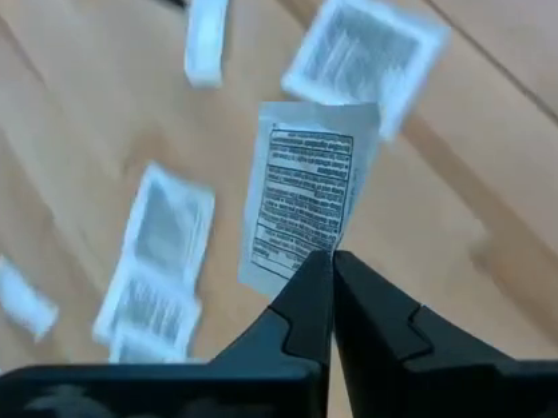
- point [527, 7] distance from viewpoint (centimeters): 16.0
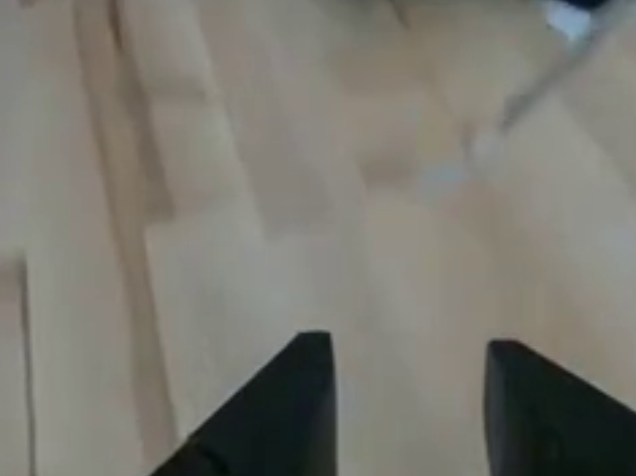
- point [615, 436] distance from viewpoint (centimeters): 7.8
